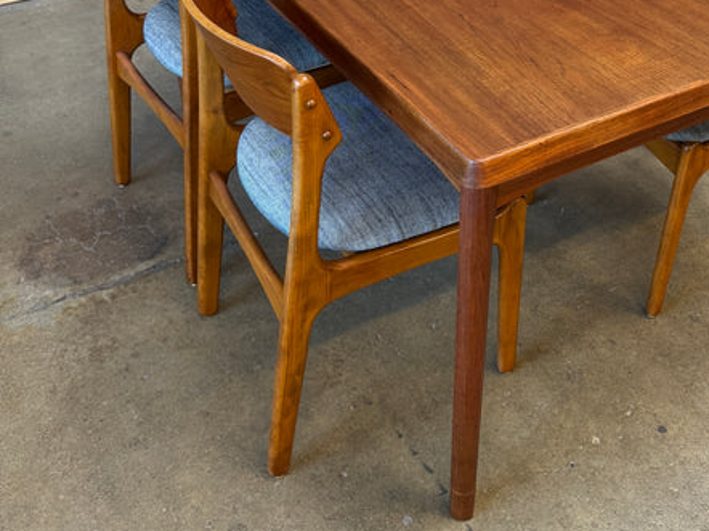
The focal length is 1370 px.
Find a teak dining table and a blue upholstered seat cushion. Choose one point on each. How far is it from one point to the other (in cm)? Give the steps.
Teak dining table: pixel (530, 20), depth ≈ 253.3 cm
Blue upholstered seat cushion: pixel (352, 178), depth ≈ 263.3 cm
Difference across the image ≈ 45.2 cm
Depth difference = 263.3 - 253.3 = 10.0 cm
Straight-line distance = √(difference across the image² + depth difference²) = √(45.2² + 10.0²) = 46.3 cm
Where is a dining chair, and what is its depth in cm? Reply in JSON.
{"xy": [313, 191], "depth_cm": 238.8}
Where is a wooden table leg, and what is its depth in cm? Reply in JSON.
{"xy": [469, 344], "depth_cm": 241.4}
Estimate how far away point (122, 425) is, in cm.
283.4
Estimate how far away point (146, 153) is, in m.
3.688
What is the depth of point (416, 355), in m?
3.039
